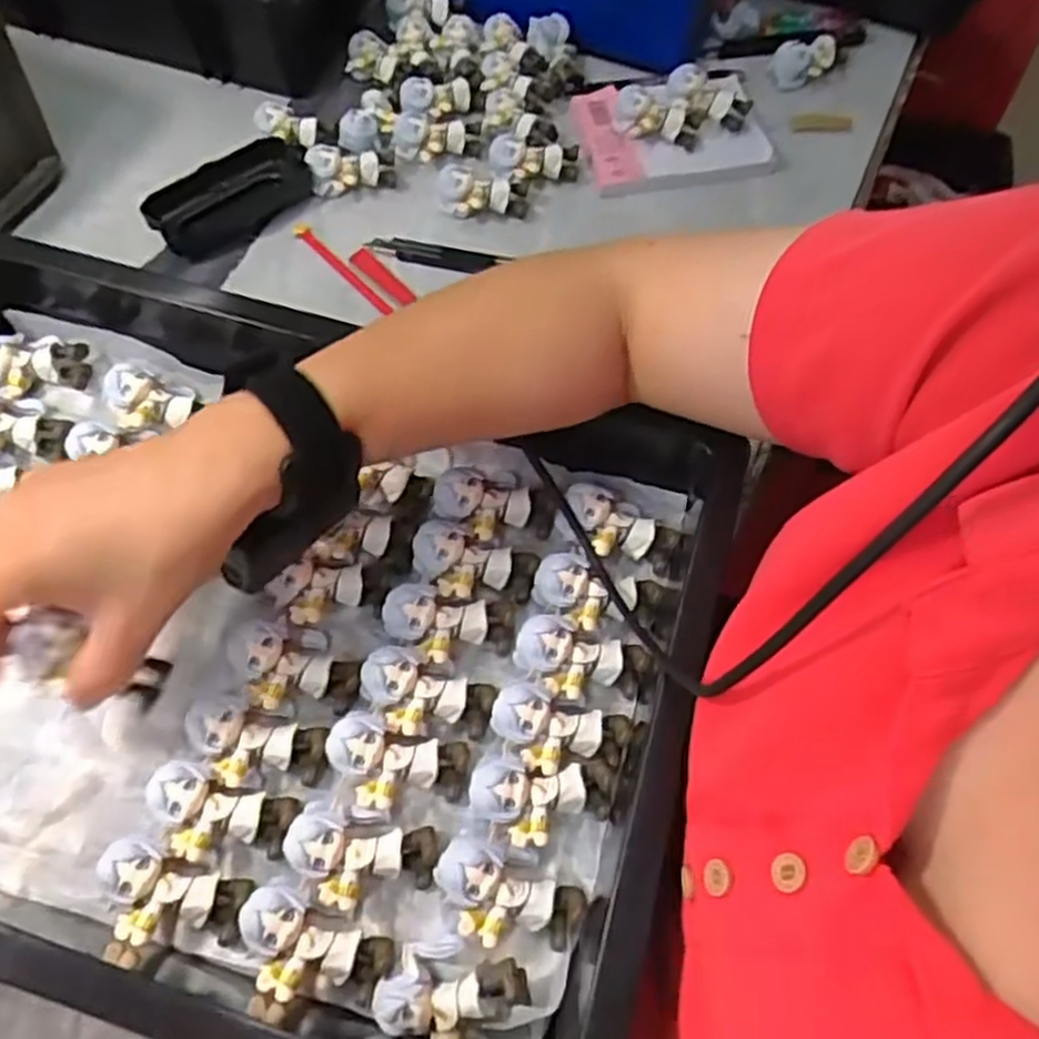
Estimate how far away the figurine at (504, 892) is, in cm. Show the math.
Opposite edges: (435, 868), (574, 936)
Physical span ≈ 6.6 cm
Span in the image = √((574 − 435)² + (936 − 868)²) = 155 px
Focal length ≈ 810 px
Distance from the camera = focal length × physical span ÷ span in the image = 810 × 6.6 ÷ 155 = 34.5 cm
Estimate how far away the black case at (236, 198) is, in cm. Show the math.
Opposite edges: (159, 233), (303, 152)
Physical span ≈ 11.9 cm
Span in the image = √((303 − 159)² + (233 − 152)²) = 165 px
Distance from the camera = focal length × physical span ÷ span in the image = 810 × 11.9 ÷ 165 = 58.4 cm
